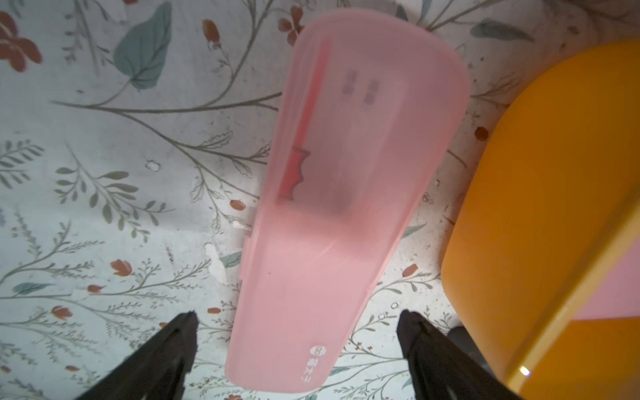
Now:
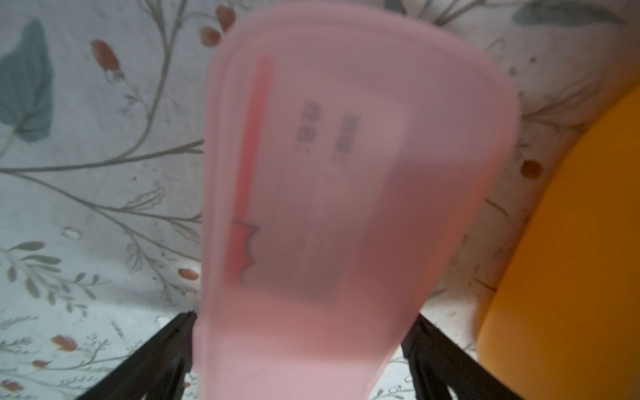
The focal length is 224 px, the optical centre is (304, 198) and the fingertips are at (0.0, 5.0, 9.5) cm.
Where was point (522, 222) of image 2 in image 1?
[475, 172]
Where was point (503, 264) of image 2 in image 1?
[460, 203]
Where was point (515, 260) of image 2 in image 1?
[471, 199]
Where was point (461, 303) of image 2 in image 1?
[434, 237]
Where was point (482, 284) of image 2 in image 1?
[448, 221]
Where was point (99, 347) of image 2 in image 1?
[151, 272]
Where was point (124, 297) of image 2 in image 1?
[182, 224]
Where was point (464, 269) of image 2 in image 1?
[437, 208]
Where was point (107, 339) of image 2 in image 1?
[159, 264]
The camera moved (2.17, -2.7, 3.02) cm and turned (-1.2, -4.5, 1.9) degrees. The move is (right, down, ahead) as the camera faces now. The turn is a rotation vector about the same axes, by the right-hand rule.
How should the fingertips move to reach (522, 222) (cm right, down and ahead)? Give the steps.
Match in image 1: (475, 172)
Lens distortion: small
Without the rotation = (475, 172) rotated by (1.2, 4.5, -1.9) degrees = (504, 159)
Parallax in y = 159 − 222 = -63 px
Pixels from centre = 159 − 198 = -39 px
Depth = (focal length × move down − pixels from centre × move ahead) ÷ parallax = (224 × (-2.7) − (-39) × 3.02) ÷ (-63) = (-604.8 − (-117.78)) ÷ (-63) = -487.02 ÷ (-63) = 7.7 cm
Right of the camera = (x − centre x) × depth ÷ focal length = (522 − 304) × 7.7 ÷ 224 = 7.5 cm
Down from the camera = (y − centre y) × depth ÷ focal length = (222 − 198) × 7.7 ÷ 224 = 0.8 cm
From the fingertips = (right, down, depth) − fingertips = (7.5, 0.8, 7.7) − (0.0, 5.0, 9.5) = (7.5, -4.2, -1.8) cm
Between the fingers? no
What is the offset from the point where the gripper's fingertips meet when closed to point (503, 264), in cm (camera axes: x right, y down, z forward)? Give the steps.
Match in image 1: (460, 203)
Lens distortion: small
Without the rotation = (460, 203) rotated by (1.2, 4.5, -1.9) degrees = (488, 193)
Parallax in y = 193 − 264 = -71 px
Pixels from centre = 193 − 198 = -5 px
Depth = (focal length × move down − pixels from centre × move ahead) ÷ parallax = (224 × (-2.7) − (-5) × 3.02) ÷ (-71) = (-604.8 − (-15.1)) ÷ (-71) = -589.7 ÷ (-71) = 8.3 cm
Right of the camera = (x − centre x) × depth ÷ focal length = (503 − 304) × 8.3 ÷ 224 = 7.4 cm
Down from the camera = (y − centre y) × depth ÷ focal length = (264 − 198) × 8.3 ÷ 224 = 2.4 cm
From the fingertips = (right, down, depth) − fingertips = (7.4, 2.4, 8.3) − (0.0, 5.0, 9.5) = (7.4, -2.6, -1.2) cm
Between the fingers? no
